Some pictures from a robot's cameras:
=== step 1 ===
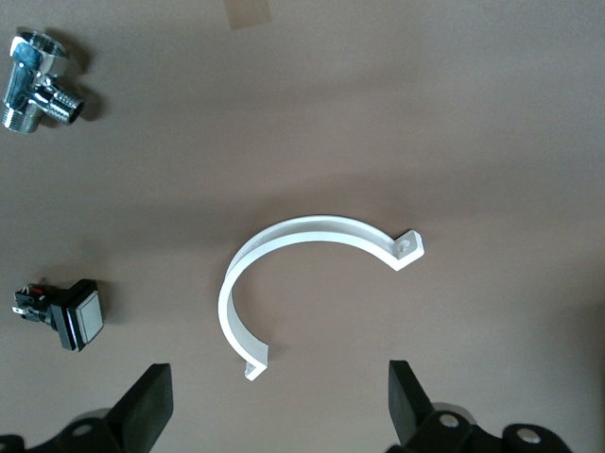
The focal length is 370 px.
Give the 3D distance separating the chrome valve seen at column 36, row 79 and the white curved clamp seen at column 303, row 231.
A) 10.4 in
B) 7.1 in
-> B)
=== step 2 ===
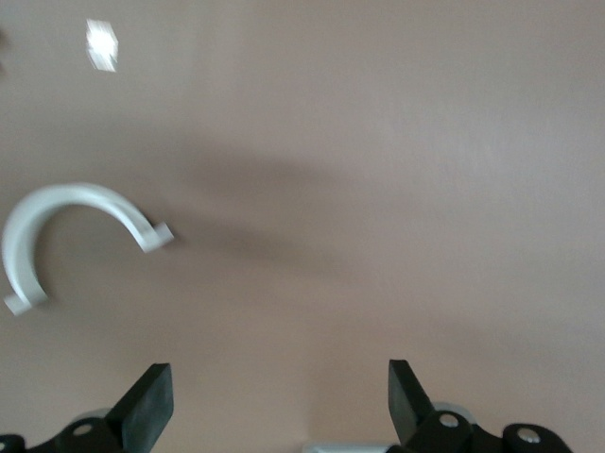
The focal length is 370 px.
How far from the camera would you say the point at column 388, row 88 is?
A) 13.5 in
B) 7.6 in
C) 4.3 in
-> A)
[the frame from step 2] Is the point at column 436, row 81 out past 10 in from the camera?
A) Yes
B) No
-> A)
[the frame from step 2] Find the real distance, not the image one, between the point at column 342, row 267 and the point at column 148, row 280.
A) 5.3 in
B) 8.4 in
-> B)
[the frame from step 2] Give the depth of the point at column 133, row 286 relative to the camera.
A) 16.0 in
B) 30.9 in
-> A)
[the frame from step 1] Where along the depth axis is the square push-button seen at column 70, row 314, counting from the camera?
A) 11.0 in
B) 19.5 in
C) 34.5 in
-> A)
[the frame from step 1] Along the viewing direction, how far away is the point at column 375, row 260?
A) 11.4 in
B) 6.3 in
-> A)
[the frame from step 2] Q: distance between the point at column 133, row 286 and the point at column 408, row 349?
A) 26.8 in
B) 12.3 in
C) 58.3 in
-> B)
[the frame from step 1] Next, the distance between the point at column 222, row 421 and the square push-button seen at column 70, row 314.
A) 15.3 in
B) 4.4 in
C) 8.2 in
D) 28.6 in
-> C)
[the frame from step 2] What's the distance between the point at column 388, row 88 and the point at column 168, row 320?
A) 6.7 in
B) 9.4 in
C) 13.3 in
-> C)
